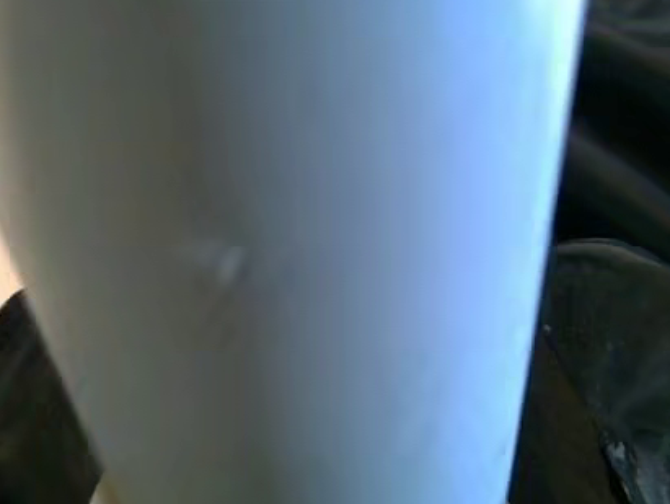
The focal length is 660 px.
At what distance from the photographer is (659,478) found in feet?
0.220

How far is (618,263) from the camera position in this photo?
0.265ft

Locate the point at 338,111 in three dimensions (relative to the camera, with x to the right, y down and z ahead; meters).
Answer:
(0.000, -0.013, 0.060)

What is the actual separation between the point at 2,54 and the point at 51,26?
10 mm

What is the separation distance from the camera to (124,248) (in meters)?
0.063

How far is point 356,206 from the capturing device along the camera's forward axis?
63 mm

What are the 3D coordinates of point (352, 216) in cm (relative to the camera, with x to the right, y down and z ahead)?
(0.2, -0.3, 6.3)

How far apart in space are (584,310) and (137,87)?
0.177 ft

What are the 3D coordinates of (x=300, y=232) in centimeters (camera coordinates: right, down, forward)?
(-0.3, -0.2, 6.1)

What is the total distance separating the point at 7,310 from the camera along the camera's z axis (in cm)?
7.4

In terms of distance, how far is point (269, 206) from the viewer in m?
0.060

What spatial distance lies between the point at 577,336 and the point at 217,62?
4.9 cm

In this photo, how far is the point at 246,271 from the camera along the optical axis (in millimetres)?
62

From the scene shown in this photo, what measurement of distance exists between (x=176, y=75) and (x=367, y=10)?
0.061 ft

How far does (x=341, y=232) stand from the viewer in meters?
0.063

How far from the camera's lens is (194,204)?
0.060m
